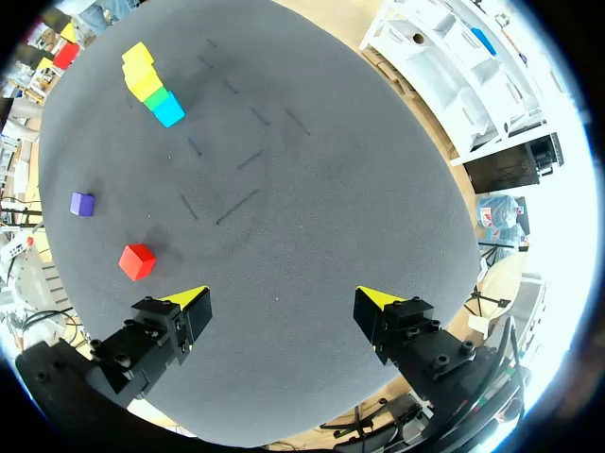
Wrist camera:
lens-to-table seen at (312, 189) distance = 0.217 m.
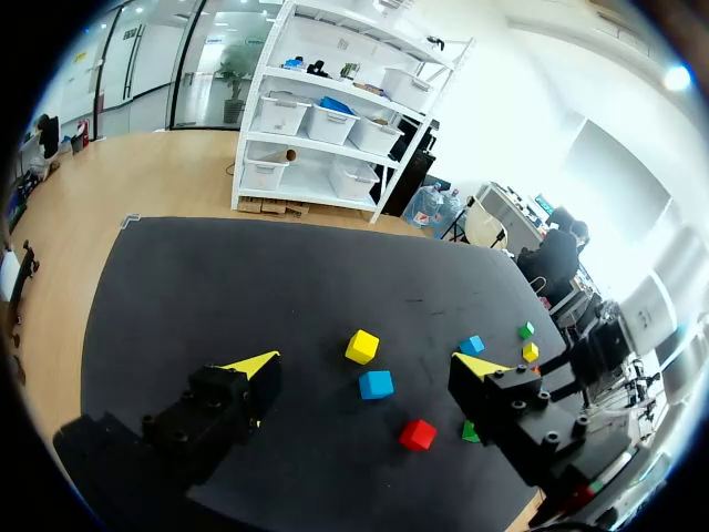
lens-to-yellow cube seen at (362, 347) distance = 0.277 m.
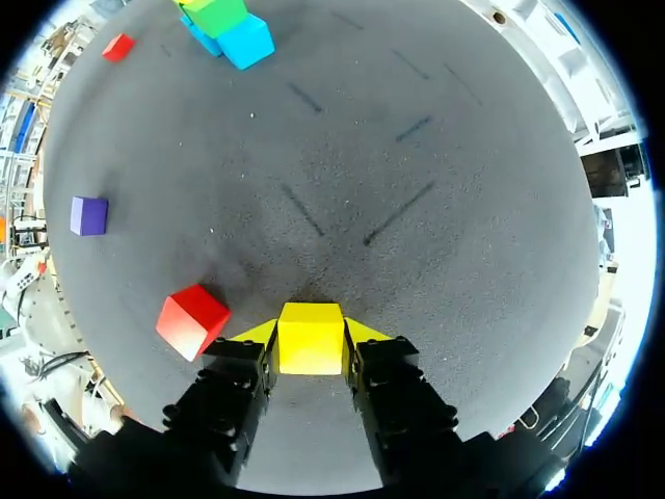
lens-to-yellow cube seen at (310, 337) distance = 0.088 m.
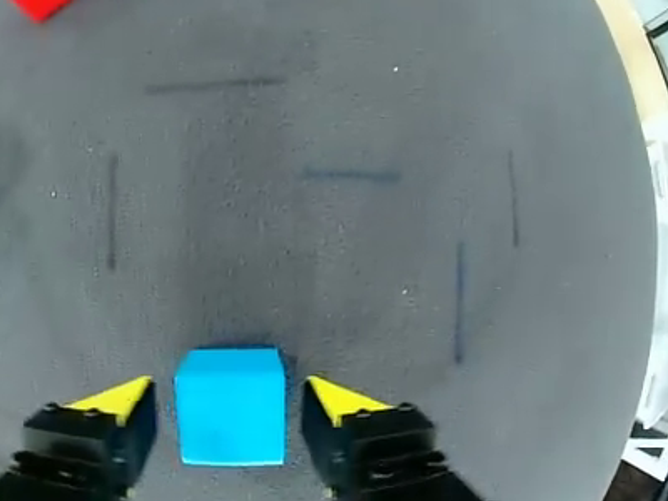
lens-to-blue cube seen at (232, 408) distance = 0.085 m.
